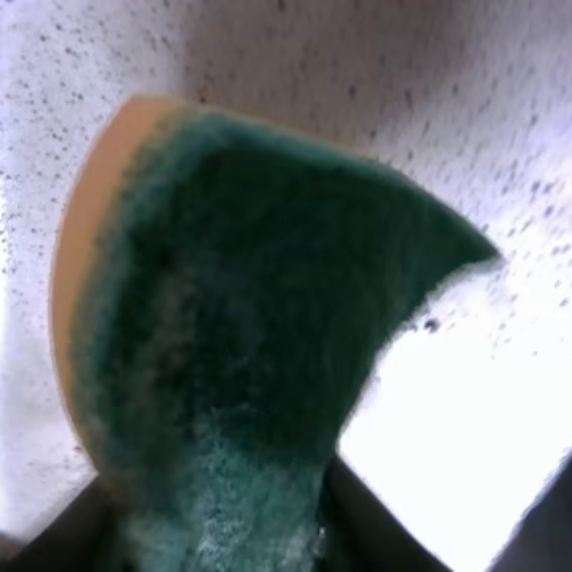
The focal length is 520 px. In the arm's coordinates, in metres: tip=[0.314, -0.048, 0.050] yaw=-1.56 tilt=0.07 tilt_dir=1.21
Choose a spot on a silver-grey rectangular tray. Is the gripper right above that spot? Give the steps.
Silver-grey rectangular tray: pixel (510, 396)
Going straight down, the gripper lands at: (237, 334)
Gap right in the picture ≈ 0.076 m
Gap up in the picture ≈ -0.015 m
Picture right, in the arm's axes = (cos(yaw), sin(yaw)) = (cos(-1.56), sin(-1.56)) = (0.011, -1.000)
Picture up, in the arm's axes = (-sin(yaw), cos(yaw)) = (1.000, 0.011)
Move = gap right × picture right + gap up × picture up = 0.076 × (0.011, -1.000) + (-0.015) × (1.000, 0.011) = (-0.014, -0.076) m
Target = tip + move = (0.314, -0.048) + (-0.014, -0.076) = (0.300, -0.124) m
Length of the move = √((-0.014)² + (-0.076)²) = 0.077 m
Lined up (within 0.02 m)? 0.077 ≥ 0.02, so no
